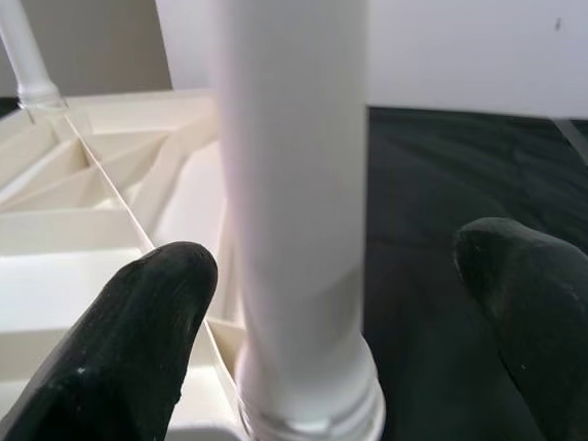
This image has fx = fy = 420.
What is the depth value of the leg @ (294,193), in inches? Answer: approximately 3.5 inches
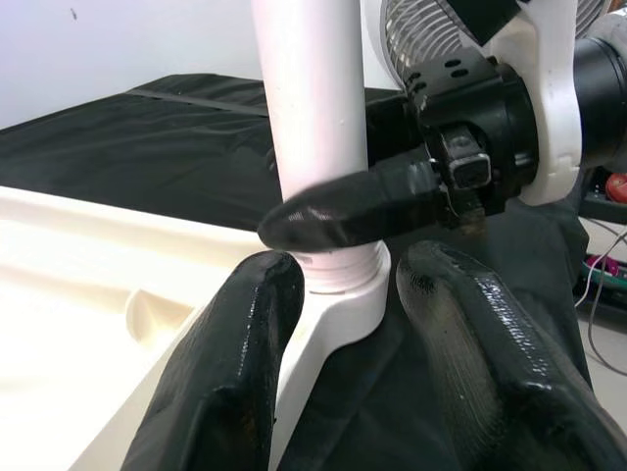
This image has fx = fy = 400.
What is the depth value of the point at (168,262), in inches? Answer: approximately 9.2 inches
